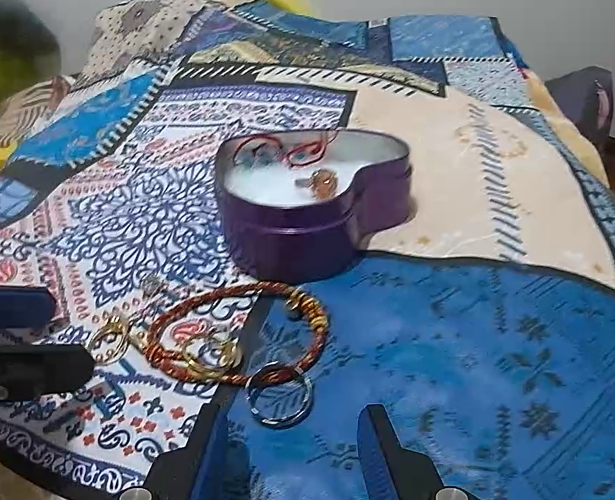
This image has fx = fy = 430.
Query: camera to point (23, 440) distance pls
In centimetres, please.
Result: about 11.8 centimeters
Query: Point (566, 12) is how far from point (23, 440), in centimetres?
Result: about 168.5 centimeters
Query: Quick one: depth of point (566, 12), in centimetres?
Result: about 112.2 centimeters
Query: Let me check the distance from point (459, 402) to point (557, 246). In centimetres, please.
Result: about 10.9 centimeters
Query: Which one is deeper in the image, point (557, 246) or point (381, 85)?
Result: point (381, 85)
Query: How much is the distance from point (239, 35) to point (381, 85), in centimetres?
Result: about 36.1 centimeters
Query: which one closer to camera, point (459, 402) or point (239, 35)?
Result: point (459, 402)
